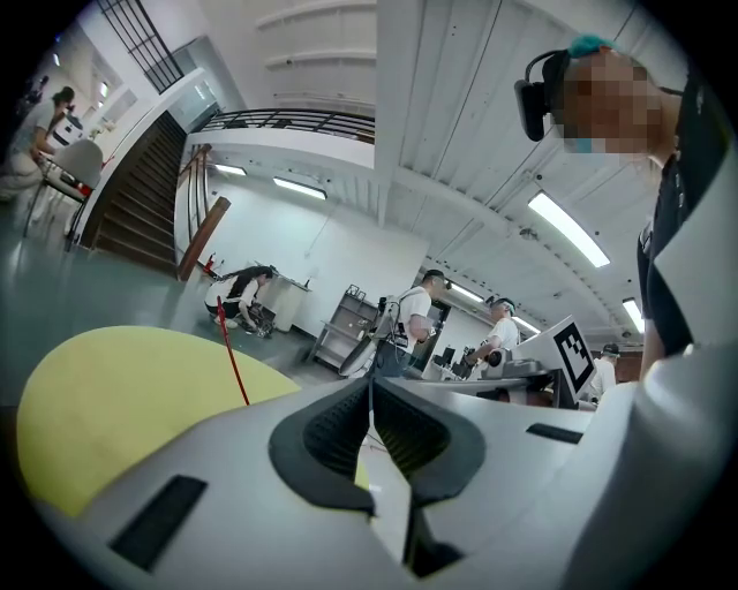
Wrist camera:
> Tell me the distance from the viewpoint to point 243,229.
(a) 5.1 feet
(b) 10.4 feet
(b)
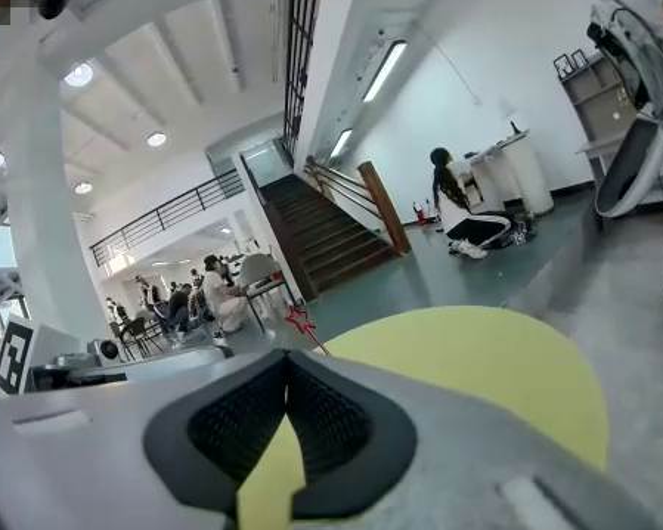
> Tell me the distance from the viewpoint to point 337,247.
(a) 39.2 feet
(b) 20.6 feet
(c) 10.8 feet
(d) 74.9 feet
(c)
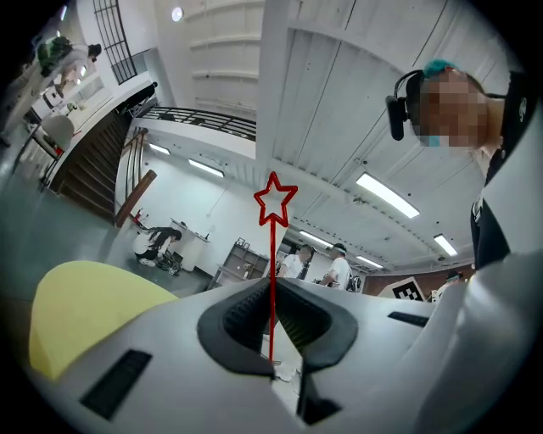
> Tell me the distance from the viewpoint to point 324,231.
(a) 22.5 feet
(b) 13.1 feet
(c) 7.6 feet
(b)
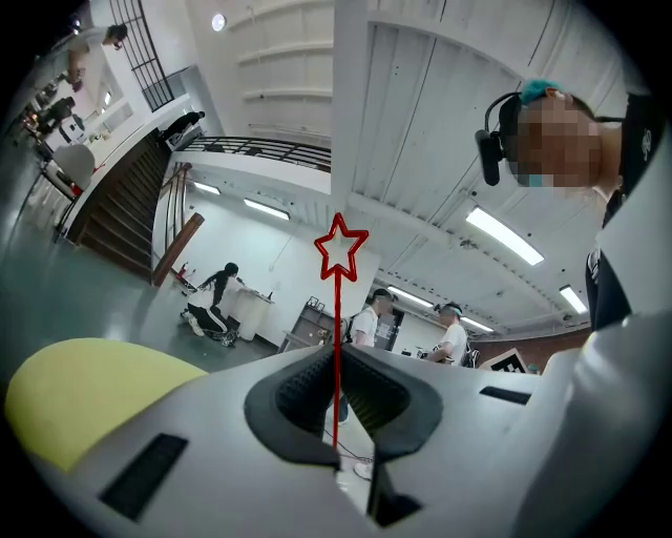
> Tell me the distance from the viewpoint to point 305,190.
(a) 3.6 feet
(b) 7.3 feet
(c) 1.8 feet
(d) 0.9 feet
(b)
